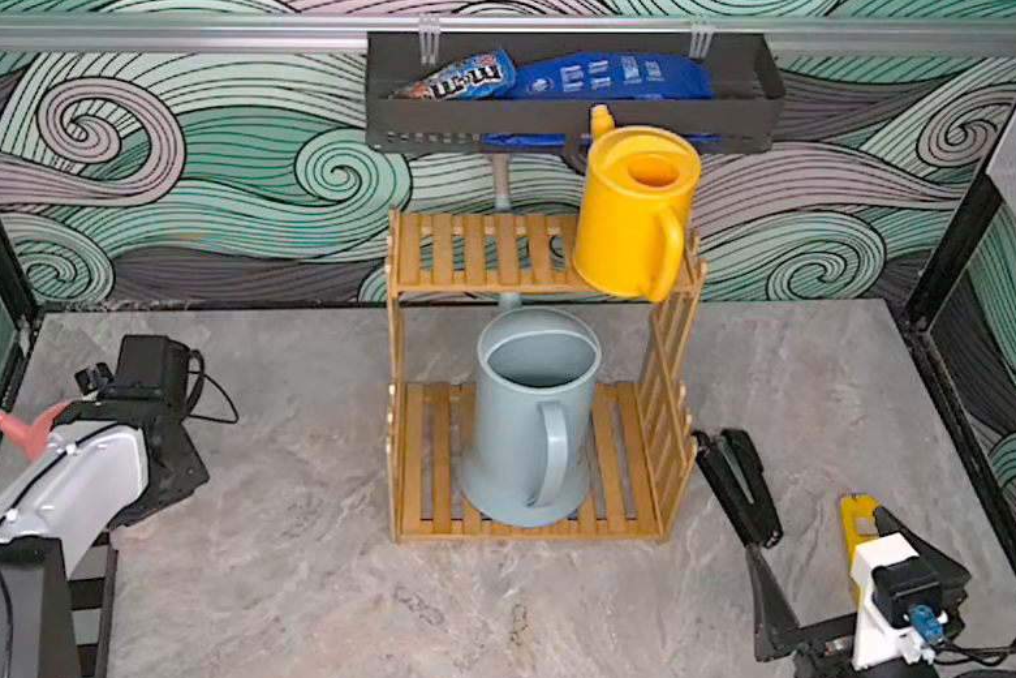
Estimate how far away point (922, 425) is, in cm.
111.7
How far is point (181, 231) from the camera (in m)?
1.190
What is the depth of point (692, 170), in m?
0.788
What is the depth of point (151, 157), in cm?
111.4
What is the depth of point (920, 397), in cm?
115.0
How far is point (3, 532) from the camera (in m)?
0.524
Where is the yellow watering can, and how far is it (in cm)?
(628, 241), 79.2 cm
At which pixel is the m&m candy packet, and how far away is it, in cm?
(490, 77), 93.1 cm
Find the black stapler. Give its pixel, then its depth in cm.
(733, 468), 105.4 cm
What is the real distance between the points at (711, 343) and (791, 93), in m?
0.314
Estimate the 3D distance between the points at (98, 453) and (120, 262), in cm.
63.3
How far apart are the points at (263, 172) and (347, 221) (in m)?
0.116
